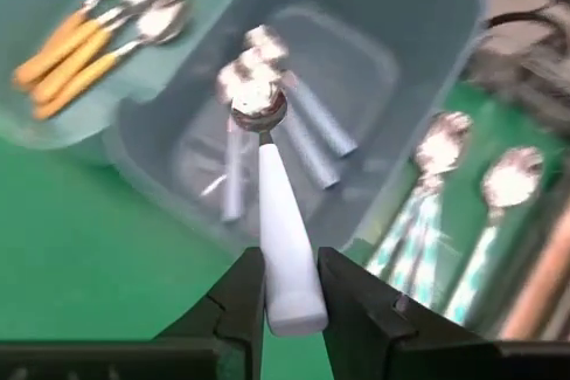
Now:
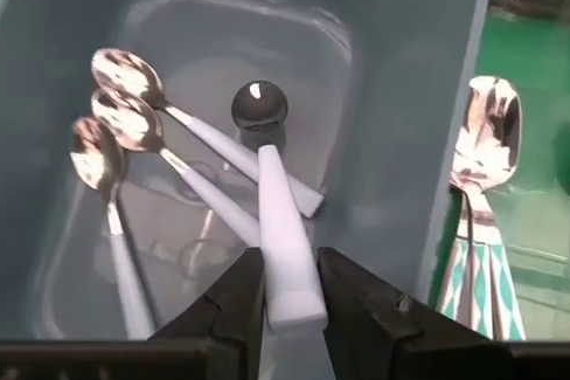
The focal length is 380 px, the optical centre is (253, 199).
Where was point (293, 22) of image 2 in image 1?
[366, 52]
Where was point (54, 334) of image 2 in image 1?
[178, 173]
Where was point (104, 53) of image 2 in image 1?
[259, 29]
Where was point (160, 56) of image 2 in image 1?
[288, 41]
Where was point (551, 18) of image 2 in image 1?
[496, 99]
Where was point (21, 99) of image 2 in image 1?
[222, 39]
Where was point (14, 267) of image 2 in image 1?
[176, 126]
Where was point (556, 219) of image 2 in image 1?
[464, 198]
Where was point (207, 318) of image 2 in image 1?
on the gripper
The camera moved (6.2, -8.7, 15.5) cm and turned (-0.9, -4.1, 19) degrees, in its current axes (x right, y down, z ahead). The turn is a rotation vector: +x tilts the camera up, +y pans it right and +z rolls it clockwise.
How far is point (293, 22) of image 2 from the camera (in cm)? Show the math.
Match in image 1: (366, 52)
Lens distortion: small
Without the rotation = (366, 52) rotated by (0.9, 4.1, -19) degrees = (340, 8)
Parallax in x = 340 - 293 = 47 px
Pixels from centre = 340 - 253 = 87 px
Depth = (focal length · move right - pixels from centre · move ahead) / parallax = (380 · 6.2 - 87 · 15.5) / 47 = (2356 - 1348.5) / 47 = 1007.5 / 47 = 21.4 cm
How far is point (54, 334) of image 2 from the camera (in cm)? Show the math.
Match in image 1: (178, 173)
Lens distortion: small
Without the rotation = (178, 173) rotated by (0.9, 4.1, -19) degrees = (200, 189)
Parallax in x = 200 - 54 = 146 px
Pixels from centre = 200 - 253 = -53 px
Depth = (focal length · move right - pixels from centre · move ahead) / parallax = (380 · 6.2 - (-53) · 15.5) / 146 = (2356 - (-821.5)) / 146 = 3177.5 / 146 = 21.8 cm
